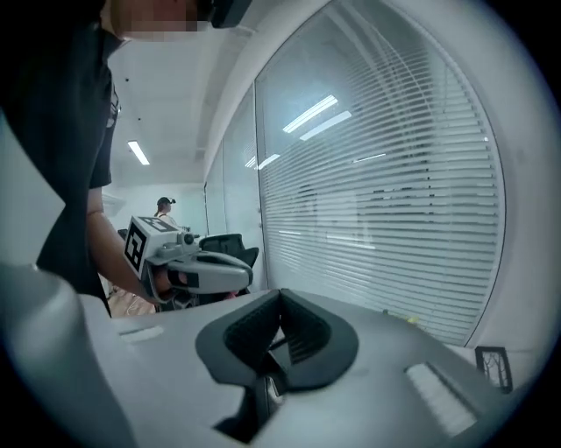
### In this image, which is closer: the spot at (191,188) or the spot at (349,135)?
The spot at (349,135)

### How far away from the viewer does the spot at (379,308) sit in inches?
14.3 inches

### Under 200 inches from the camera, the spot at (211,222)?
Yes

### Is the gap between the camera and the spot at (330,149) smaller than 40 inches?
Yes

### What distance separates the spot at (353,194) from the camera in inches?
17.0 inches

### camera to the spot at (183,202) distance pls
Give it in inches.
150.6 inches

